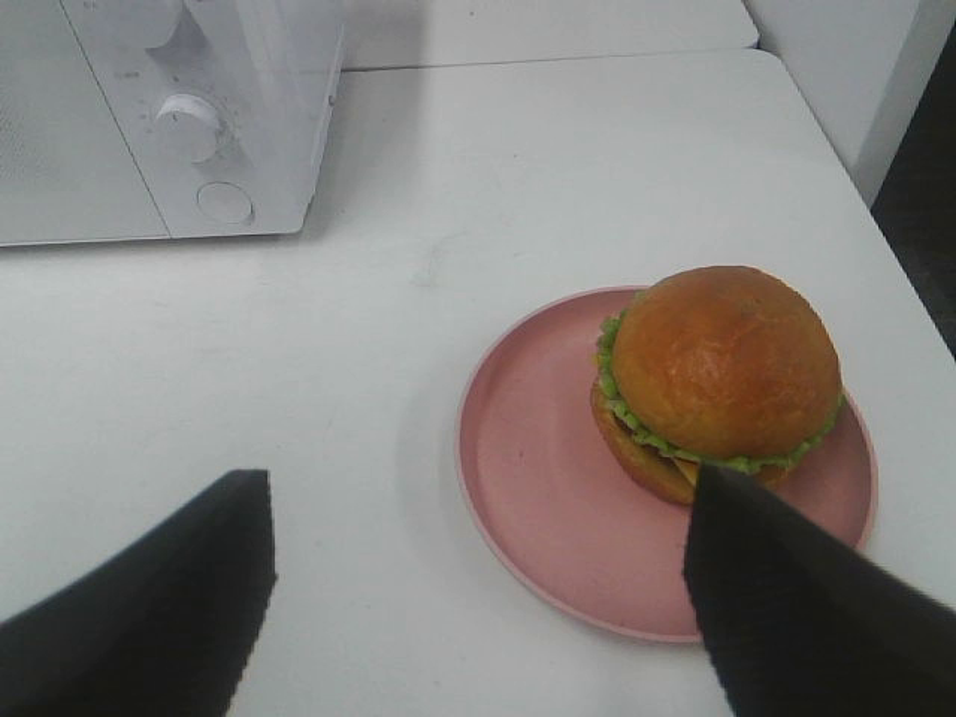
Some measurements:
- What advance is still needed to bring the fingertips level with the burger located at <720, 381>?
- ~18.7 cm
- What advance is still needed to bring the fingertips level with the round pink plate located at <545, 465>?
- ~25.1 cm
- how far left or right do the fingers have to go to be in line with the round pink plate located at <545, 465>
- Right by 4.2 cm
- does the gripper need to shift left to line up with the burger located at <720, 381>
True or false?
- False
